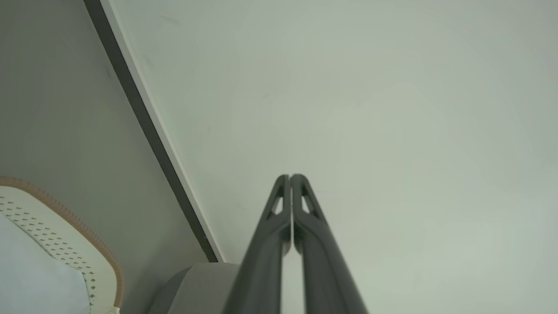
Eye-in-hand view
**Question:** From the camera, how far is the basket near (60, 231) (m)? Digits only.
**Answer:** 0.348

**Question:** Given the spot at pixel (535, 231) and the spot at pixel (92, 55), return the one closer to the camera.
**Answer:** spot at pixel (92, 55)

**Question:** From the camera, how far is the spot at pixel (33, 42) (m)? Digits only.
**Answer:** 0.444

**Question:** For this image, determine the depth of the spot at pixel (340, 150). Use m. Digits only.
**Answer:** 0.687

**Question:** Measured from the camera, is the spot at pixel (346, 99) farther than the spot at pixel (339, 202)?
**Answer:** no

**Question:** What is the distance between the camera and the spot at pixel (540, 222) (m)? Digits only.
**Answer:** 0.737

